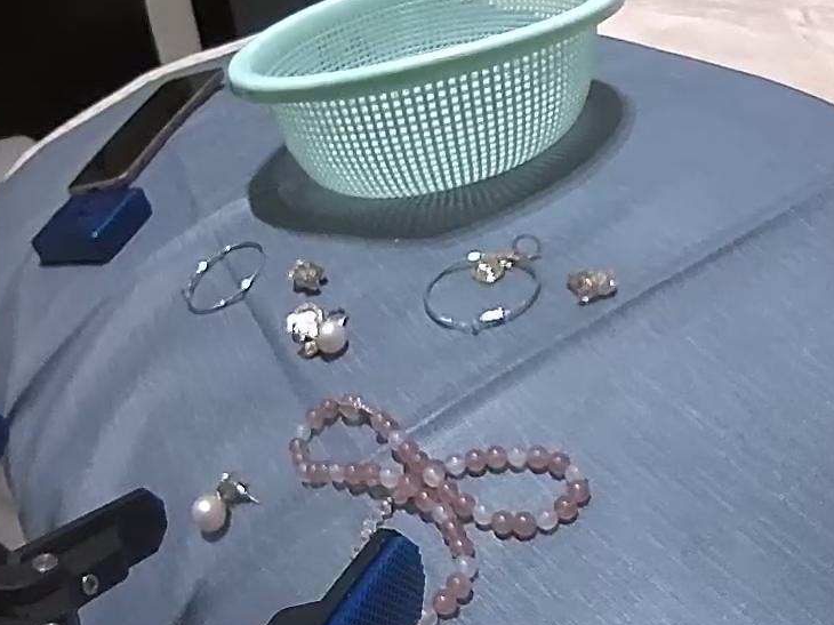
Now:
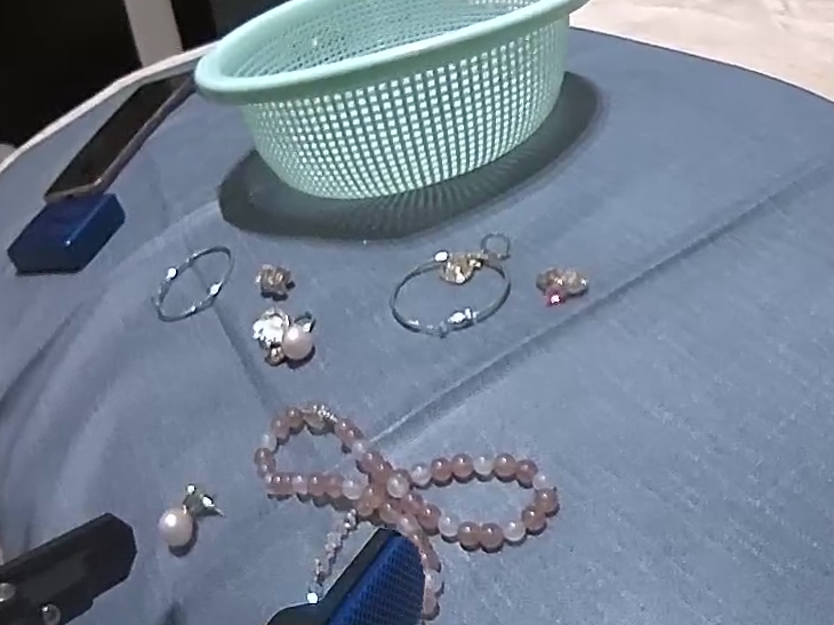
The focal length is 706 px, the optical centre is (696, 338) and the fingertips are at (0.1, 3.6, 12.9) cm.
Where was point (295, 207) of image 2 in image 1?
[326, 205]
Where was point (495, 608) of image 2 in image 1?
[529, 593]
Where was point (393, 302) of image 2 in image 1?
[426, 299]
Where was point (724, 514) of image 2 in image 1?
[751, 509]
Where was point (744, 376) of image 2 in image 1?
[768, 378]
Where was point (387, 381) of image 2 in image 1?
[422, 376]
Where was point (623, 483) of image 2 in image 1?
[654, 478]
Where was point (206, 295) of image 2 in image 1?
[237, 289]
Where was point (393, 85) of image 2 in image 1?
[426, 88]
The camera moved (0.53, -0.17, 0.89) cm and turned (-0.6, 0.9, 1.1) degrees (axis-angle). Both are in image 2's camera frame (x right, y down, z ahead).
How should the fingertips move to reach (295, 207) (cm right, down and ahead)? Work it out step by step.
Match in image 1: (326, 205)
Lens distortion: too large to triangulate
Estimated depth ≈ 28.8 cm
Right of the camera ≈ -18.8 cm
Down from the camera ≈ -6.1 cm
Offset = (right, down, depth) - fingertips = (-18.8, -6.1, 28.8) - (0.1, 3.6, 12.9) = (-18.9, -9.7, 15.9) cm
Between the fingers? no
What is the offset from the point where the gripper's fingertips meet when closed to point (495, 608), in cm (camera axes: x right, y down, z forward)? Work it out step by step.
Match in image 1: (529, 593)
Lens distortion: too large to triangulate
Estimated depth ≈ 15.7 cm
Right of the camera ≈ -4.9 cm
Down from the camera ≈ 6.5 cm
Offset = (right, down, depth) - fingertips = (-4.9, 6.5, 15.7) - (0.1, 3.6, 12.9) = (-5.0, 2.9, 2.8) cm
Between the fingers? no
